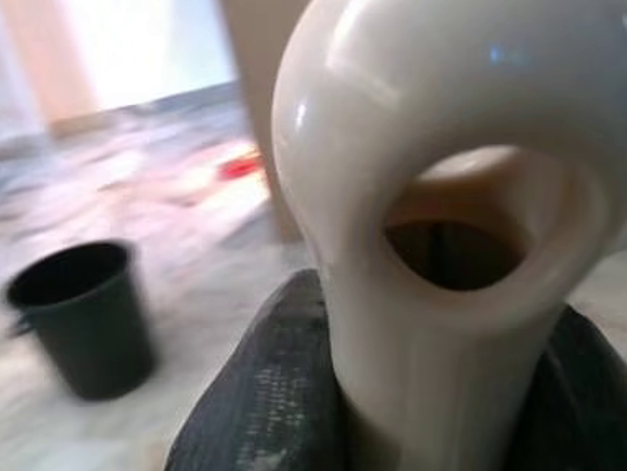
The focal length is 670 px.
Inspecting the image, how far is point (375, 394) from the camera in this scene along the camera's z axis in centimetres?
6.4

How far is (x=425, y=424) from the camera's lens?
0.065 metres

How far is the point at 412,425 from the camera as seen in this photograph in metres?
0.065

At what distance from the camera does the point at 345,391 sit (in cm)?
6.7

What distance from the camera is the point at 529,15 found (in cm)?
7.8

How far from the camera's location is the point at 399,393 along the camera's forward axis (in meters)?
0.063
